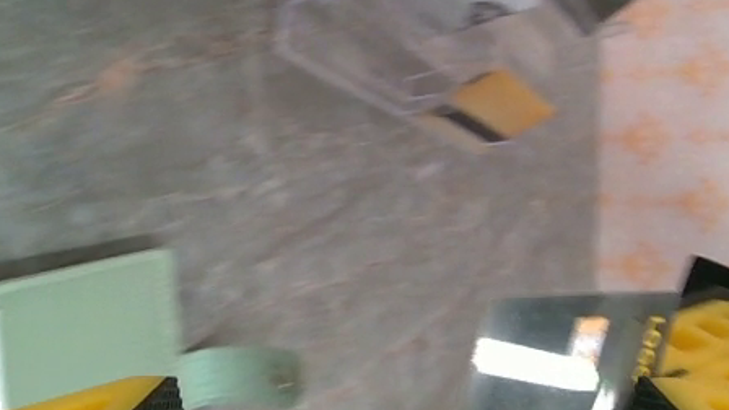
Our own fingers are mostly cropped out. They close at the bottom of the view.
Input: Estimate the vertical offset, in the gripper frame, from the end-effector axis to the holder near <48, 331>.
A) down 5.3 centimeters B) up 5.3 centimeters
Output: A)
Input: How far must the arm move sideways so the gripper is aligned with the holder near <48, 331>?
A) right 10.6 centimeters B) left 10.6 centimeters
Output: B)
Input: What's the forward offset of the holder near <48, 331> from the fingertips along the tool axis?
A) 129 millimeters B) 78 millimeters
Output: B)
